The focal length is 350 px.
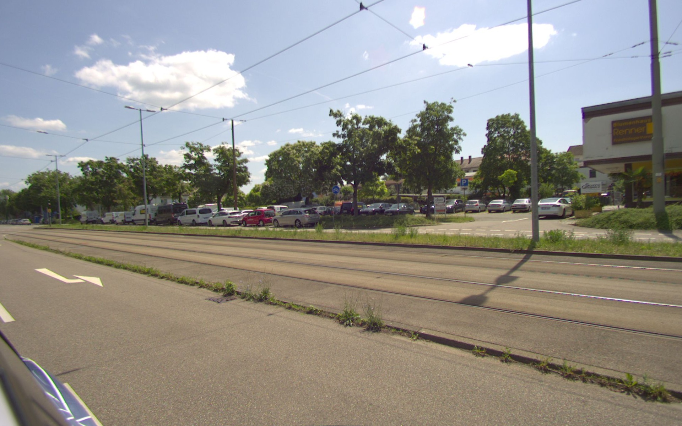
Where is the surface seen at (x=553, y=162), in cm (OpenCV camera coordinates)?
(3988, -875, 6493)

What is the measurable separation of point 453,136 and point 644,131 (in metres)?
12.0

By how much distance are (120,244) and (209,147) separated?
24.9 meters

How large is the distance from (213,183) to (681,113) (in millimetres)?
38413

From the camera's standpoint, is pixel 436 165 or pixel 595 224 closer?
pixel 595 224

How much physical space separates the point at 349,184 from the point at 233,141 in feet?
55.1

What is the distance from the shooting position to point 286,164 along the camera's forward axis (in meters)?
62.7

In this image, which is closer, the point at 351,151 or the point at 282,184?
the point at 351,151

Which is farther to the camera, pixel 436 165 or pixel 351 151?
pixel 436 165

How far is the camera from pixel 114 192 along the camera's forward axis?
65347mm

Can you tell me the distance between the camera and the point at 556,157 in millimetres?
63668

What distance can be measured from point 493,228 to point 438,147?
1364cm

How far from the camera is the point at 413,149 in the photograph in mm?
26195

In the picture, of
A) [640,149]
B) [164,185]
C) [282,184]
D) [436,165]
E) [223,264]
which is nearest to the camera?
[223,264]

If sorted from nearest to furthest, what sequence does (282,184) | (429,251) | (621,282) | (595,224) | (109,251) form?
(621,282)
(429,251)
(109,251)
(595,224)
(282,184)

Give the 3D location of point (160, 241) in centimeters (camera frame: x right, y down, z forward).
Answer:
(-963, 160, 1948)

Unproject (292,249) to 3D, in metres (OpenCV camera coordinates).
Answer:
(-1.57, 1.33, 12.78)

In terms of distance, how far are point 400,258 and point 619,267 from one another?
4.75 meters

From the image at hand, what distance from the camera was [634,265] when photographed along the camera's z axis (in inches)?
290

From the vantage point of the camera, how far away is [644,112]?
2100 cm

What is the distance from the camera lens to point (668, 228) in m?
14.7

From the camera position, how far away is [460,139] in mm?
29029

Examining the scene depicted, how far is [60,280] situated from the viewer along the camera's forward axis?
330 inches
